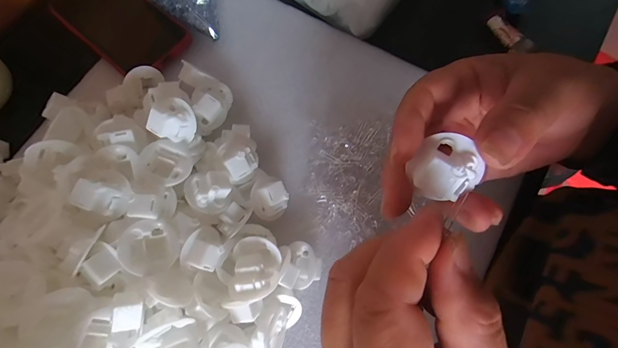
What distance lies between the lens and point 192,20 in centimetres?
28.1

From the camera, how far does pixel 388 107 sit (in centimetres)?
27.1

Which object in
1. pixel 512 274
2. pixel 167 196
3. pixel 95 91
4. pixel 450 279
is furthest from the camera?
pixel 95 91

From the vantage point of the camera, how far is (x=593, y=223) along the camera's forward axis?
199mm

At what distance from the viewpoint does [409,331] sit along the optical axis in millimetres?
94

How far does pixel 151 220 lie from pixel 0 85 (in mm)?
215

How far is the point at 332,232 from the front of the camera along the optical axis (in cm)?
24.5

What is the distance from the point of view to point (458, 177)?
0.435 feet

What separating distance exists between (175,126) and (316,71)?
138mm

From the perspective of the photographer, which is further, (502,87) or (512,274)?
(512,274)

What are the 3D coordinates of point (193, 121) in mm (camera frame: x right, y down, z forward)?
(-79, -36, 216)

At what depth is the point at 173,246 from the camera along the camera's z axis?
0.649ft

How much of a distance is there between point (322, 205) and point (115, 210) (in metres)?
0.141

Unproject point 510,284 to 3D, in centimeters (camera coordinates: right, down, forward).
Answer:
(15.0, 8.2, 23.4)

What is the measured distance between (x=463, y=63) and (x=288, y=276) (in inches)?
6.61

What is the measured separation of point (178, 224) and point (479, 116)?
0.193 m

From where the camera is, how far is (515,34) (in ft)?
0.980

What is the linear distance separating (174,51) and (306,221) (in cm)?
18.9

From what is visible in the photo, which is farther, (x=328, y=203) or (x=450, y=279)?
(x=328, y=203)

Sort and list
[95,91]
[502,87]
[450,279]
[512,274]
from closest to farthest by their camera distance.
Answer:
[450,279] < [502,87] < [512,274] < [95,91]

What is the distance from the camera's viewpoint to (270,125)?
0.272 m

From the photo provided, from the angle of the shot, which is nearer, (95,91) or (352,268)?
(352,268)

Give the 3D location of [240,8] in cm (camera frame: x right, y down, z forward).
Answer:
(-6.6, -16.0, 30.4)
